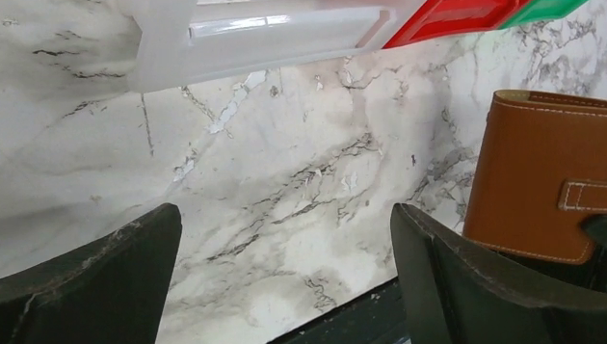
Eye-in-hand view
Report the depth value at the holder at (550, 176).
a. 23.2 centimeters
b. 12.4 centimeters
a
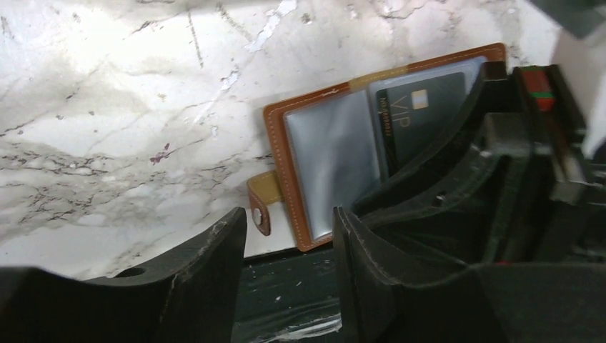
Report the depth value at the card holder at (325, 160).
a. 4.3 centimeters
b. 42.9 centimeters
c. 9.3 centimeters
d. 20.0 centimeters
d
